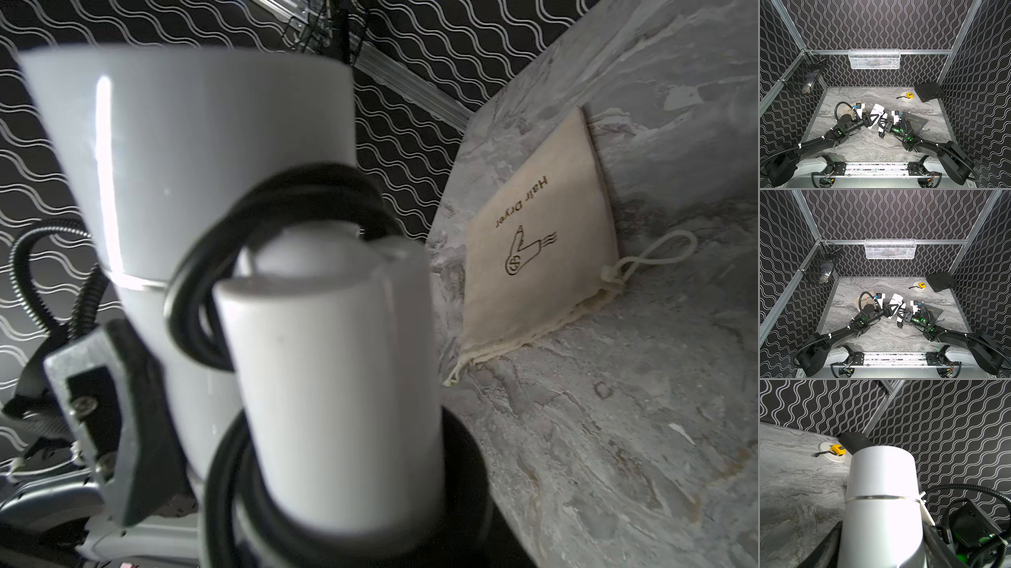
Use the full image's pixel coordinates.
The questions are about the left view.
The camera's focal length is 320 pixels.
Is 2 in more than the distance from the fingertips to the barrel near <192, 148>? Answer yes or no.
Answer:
no
